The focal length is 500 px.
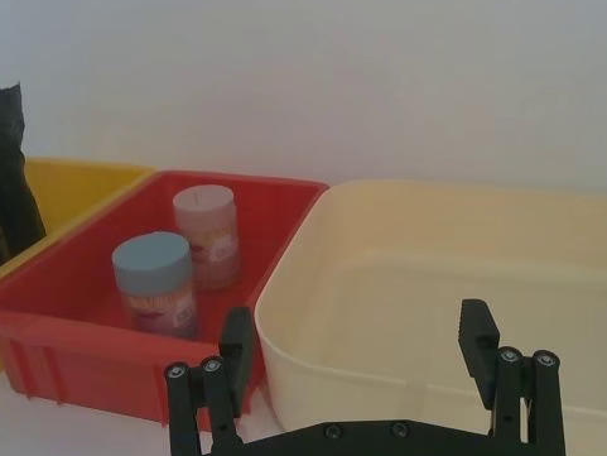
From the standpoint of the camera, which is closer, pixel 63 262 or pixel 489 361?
pixel 489 361

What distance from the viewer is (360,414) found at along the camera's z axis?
230 millimetres

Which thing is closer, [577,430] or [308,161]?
[577,430]

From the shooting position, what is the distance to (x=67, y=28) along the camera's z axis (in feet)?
1.744

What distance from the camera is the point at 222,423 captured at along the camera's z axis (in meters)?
0.131

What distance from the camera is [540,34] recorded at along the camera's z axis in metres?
0.397

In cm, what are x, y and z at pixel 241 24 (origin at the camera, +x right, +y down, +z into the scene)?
(-5.9, -19.6, 47.3)

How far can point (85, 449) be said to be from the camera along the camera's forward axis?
0.302m

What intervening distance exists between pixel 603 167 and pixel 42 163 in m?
0.558

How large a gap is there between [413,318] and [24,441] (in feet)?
0.879

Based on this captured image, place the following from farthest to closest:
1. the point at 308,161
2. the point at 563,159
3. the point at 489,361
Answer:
the point at 308,161 > the point at 563,159 > the point at 489,361

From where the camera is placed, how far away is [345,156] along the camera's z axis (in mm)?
504

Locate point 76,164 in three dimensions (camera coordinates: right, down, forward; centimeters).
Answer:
(-23.6, -6.6, 52.7)

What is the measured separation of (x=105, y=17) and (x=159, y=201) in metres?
0.203

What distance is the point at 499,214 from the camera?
16.44 inches

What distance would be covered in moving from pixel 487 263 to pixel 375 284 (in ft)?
0.335

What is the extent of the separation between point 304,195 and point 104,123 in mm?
270

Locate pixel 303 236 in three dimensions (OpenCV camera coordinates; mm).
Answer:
(0, 6, 363)

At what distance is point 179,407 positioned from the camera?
0.136 m

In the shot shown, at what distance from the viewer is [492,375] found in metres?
0.143

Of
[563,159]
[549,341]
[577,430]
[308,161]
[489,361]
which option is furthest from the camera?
[308,161]

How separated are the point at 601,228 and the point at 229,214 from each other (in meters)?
0.309

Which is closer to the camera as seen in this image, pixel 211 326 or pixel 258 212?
pixel 211 326
